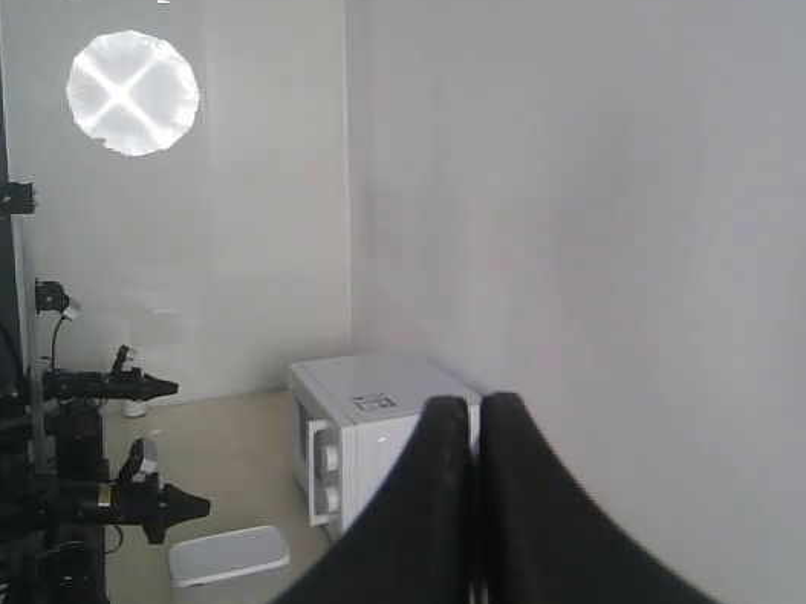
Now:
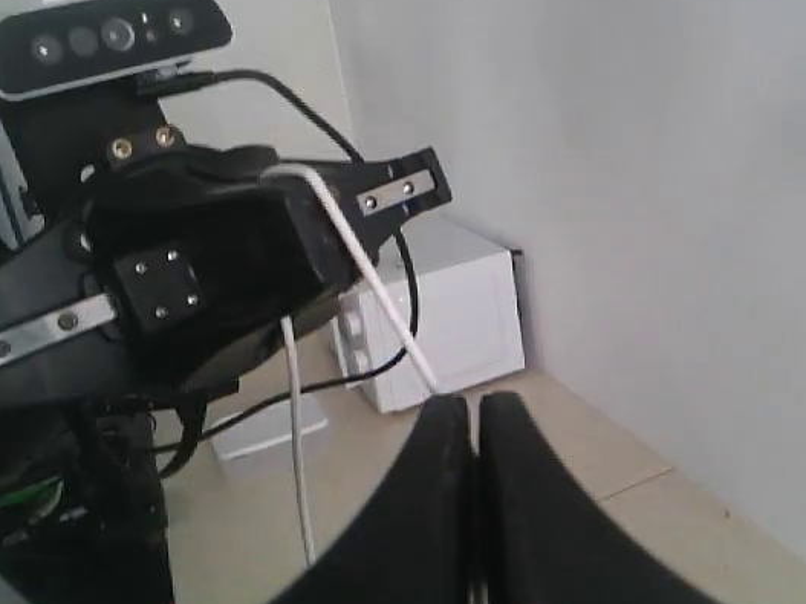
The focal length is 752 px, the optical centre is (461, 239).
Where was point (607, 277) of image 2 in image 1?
[584, 444]
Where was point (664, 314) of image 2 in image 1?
[635, 488]
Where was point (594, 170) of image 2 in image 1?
[581, 340]
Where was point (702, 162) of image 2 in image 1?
[683, 349]
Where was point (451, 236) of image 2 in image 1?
[434, 383]
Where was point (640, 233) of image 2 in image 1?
[619, 406]
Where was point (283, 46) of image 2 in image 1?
[296, 181]
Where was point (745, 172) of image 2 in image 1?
[721, 364]
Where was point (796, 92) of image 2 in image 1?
[770, 301]
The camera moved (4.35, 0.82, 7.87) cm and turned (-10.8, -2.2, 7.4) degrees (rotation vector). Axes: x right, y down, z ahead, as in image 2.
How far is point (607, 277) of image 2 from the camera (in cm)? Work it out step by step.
Same point in image 1: (584, 444)
Lens distortion: small
With the camera's turn undone = (584, 444) rotated by (10.8, 2.2, -7.4) degrees = (625, 280)
Shift in x = 625 - 607 = 18 px
Pixels from centre = 625 - 461 = 164 px
Depth = (focal length * move right - pixels from centre * move ahead) / shift = (752 * 4.35 - 164 * 7.87) / 18 = (3271.2 - 1290.68) / 18 = 1980.52 / 18 = 110.0 cm
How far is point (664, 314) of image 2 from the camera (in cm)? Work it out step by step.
Same point in image 1: (635, 488)
Lens distortion: small
With the camera's turn undone = (635, 488) rotated by (10.8, 2.2, -7.4) degrees = (679, 315)
Shift in x = 679 - 664 = 15 px
Pixels from centre = 679 - 461 = 218 px
Depth = (focal length * move right - pixels from centre * move ahead) / shift = (752 * 4.35 - 218 * 7.87) / 15 = (3271.2 - 1715.66) / 15 = 1555.54 / 15 = 103.7 cm
